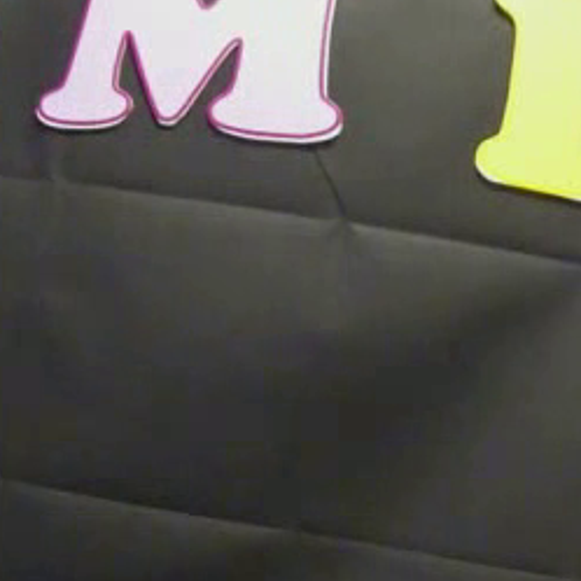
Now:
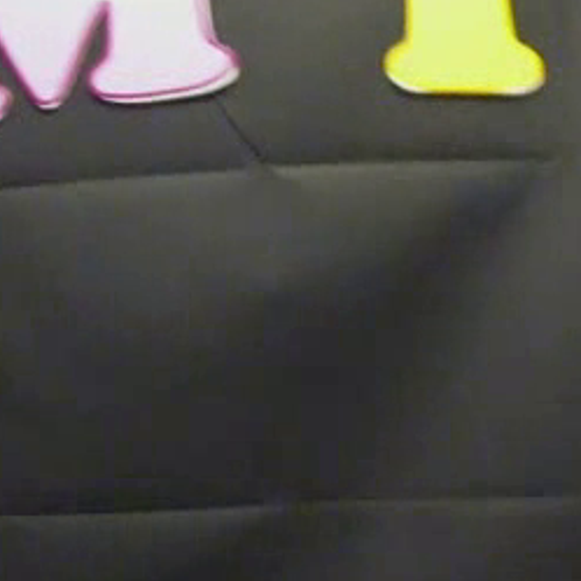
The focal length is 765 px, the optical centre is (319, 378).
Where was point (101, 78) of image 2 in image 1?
[219, 108]
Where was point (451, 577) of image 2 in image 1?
out of view
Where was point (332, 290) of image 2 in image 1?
[379, 344]
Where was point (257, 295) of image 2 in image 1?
[312, 334]
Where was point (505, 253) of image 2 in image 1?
[540, 340]
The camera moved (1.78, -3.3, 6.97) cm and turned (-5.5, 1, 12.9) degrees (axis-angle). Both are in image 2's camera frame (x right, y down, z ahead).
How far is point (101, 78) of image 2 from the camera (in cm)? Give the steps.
Same point in image 1: (219, 108)
Lens distortion: too large to triangulate
Depth ≈ 74.6 cm
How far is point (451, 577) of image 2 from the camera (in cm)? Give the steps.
Same point in image 1: out of view, so can't triangulate
Depth ≈ 77.8 cm
